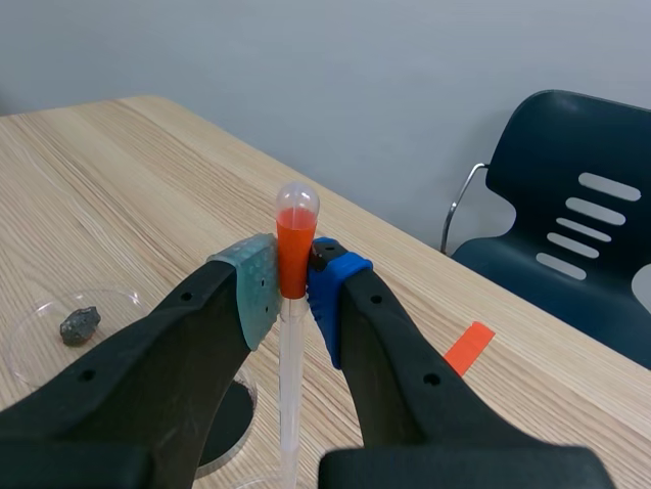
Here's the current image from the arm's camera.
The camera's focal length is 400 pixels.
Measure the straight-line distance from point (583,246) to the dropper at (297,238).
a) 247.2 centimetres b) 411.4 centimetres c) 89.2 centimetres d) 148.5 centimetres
c)
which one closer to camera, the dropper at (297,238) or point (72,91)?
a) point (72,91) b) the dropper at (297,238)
b)
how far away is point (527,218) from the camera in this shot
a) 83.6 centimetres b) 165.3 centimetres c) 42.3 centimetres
a)
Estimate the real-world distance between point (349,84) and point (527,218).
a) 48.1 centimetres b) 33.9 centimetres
a)
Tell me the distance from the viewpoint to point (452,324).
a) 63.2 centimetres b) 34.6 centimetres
b)
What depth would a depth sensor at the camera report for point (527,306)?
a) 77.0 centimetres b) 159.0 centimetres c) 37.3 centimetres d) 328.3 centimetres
c)
